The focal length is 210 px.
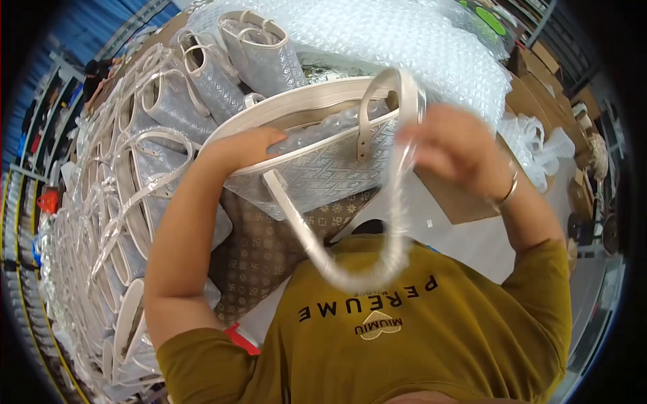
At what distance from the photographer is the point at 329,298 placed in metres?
0.214

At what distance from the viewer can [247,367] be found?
162mm

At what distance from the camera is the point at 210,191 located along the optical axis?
0.218 meters

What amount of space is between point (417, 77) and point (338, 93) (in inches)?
10.41

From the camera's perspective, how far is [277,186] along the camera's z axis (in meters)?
0.254

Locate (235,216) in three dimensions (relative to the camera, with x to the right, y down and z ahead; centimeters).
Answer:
(-21.8, 2.7, 53.5)

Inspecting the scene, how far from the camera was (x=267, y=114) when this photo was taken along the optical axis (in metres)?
0.310

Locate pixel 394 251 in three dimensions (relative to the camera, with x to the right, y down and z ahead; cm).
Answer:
(6.4, 3.7, 15.8)

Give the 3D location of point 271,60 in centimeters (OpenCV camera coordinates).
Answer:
(-9.2, -30.6, 35.0)

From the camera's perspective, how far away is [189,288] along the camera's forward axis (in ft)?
0.627

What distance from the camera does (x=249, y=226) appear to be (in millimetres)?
527

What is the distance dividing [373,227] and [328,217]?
25.0 cm

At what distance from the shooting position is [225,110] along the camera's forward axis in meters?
0.498

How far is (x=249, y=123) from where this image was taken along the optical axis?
0.309 m
